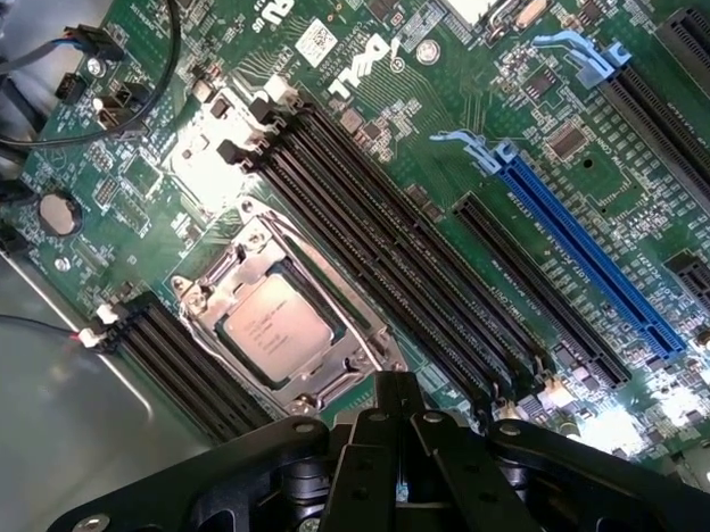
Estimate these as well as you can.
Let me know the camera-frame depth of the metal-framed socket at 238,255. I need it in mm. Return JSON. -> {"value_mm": 196}
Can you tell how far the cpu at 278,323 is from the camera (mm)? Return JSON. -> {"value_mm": 196}
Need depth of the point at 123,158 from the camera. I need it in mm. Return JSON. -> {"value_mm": 202}
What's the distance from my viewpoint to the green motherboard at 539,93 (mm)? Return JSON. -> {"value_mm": 150}
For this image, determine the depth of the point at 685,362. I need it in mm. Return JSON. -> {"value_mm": 162}
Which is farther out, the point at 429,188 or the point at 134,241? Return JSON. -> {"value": "point at 134,241"}
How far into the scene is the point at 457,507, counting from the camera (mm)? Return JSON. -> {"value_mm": 73}
